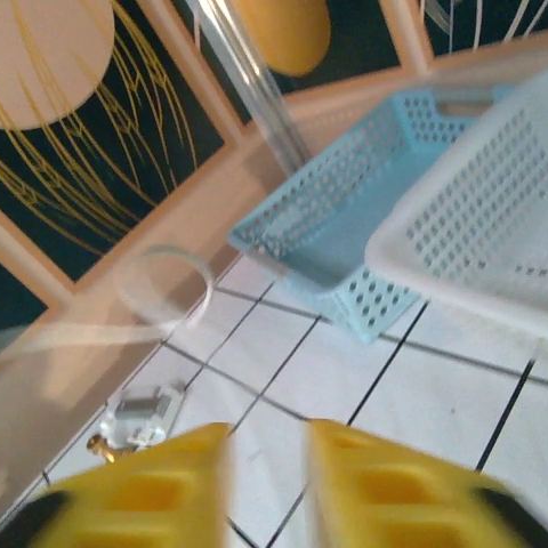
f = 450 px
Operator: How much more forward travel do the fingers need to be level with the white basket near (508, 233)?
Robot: roughly 11.7 in
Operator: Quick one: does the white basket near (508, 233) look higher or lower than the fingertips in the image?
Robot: higher
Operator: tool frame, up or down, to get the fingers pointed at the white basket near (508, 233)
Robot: down
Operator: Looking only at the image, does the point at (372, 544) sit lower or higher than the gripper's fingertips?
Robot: lower
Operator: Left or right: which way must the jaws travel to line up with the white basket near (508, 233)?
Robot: right
